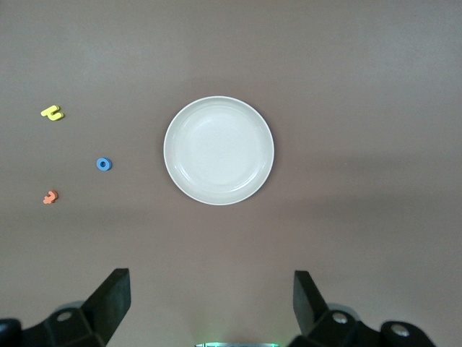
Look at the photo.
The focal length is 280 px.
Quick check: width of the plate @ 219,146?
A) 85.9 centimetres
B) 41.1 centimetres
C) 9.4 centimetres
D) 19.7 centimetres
D
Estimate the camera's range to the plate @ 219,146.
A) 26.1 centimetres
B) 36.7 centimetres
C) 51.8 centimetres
C
